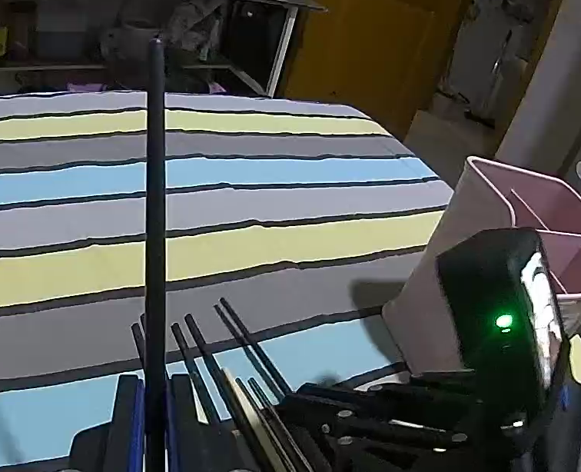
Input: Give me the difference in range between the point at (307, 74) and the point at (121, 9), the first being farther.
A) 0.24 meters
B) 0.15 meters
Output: A) 0.24 meters
